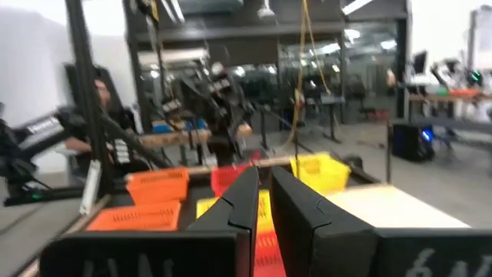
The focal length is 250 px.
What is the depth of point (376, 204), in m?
0.46
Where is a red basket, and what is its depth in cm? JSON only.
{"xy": [226, 173], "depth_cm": 70.5}
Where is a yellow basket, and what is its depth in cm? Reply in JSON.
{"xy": [325, 178], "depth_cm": 60.7}
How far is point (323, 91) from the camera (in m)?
4.23
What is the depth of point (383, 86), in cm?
428.3
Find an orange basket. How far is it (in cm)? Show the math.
Pixel: (156, 187)
Opposite edges: (127, 190), (187, 183)
Span in pixels = √((187 − 127)² + (190 − 183)²) = 60 px
True span ≈ 14.5 cm
Distance = focal length × true span ÷ span in pixels = 250 × 14.5 ÷ 60 = 60.4 cm
